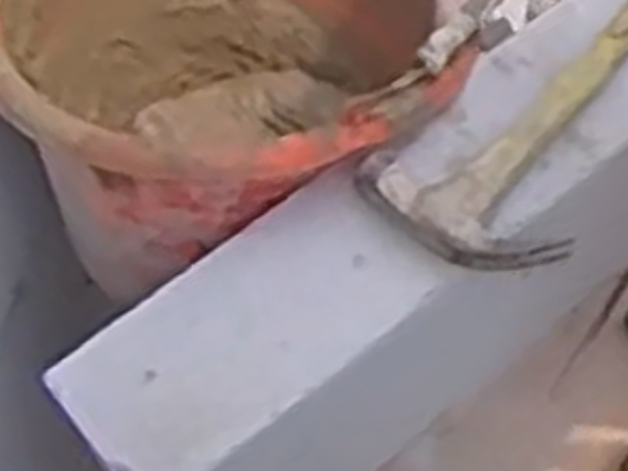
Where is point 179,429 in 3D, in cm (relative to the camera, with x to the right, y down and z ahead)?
(-6.7, 9.7, 74.0)

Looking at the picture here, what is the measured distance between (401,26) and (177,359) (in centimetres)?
30.3

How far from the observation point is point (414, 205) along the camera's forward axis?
2.485 ft

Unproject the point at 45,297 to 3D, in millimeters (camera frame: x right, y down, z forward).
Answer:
(-173, 40, 965)

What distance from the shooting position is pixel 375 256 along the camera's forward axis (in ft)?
2.518

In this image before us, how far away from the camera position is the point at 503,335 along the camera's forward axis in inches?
35.62

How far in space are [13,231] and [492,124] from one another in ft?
1.054

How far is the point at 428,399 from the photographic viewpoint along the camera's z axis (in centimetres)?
89.3

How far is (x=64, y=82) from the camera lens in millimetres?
924

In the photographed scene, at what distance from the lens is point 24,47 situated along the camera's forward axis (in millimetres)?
865

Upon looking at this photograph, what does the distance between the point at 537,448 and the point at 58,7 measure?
1.340 feet

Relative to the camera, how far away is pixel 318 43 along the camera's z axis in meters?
0.974

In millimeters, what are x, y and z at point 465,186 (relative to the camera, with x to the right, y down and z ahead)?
(79, -26, 763)

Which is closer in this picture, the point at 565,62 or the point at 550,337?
the point at 565,62

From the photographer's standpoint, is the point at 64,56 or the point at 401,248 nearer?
the point at 401,248

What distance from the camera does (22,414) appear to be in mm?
973

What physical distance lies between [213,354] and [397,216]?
0.119 metres

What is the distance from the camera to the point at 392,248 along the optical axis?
0.767 metres

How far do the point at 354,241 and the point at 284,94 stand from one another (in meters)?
0.238

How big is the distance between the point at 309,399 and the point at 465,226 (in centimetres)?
12.0

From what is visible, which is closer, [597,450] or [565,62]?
[565,62]
